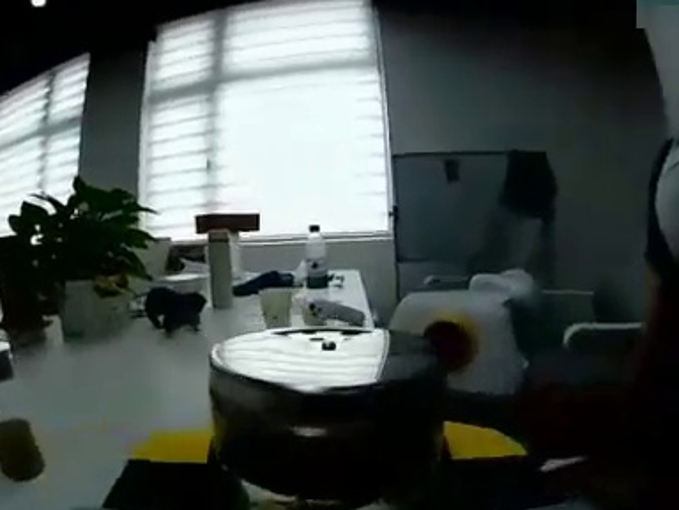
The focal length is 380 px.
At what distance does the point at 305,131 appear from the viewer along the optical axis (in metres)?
2.249

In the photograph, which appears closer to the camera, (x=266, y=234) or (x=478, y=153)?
(x=478, y=153)

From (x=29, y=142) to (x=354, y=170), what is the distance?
9.757ft

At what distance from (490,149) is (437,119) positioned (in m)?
0.351

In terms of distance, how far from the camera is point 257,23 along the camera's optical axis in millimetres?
2218

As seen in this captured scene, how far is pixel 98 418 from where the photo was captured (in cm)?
34.5

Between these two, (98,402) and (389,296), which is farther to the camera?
(389,296)

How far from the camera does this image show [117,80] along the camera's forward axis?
2265 millimetres

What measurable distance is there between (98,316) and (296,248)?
1612mm

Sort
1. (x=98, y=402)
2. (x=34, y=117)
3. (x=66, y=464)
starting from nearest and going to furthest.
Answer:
(x=66, y=464), (x=98, y=402), (x=34, y=117)

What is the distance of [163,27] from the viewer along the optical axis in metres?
2.265

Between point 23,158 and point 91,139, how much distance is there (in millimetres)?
987

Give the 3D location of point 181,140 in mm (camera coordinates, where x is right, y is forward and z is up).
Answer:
(-1084, 2315, 790)

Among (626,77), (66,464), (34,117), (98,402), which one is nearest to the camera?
(66,464)

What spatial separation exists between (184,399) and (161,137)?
7.863 feet

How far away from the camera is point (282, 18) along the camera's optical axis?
220.1 cm

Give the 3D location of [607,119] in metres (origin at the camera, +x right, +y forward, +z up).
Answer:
(1.702, 1.799, 0.867)

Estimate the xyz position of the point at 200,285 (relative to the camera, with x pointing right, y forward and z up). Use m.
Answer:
(-0.419, 1.069, -0.092)

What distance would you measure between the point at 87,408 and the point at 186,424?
0.154 meters

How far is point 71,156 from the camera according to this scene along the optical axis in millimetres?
2378

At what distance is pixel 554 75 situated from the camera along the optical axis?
186.5 cm

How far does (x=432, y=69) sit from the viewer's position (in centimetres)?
199.0

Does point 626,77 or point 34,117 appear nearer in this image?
point 626,77
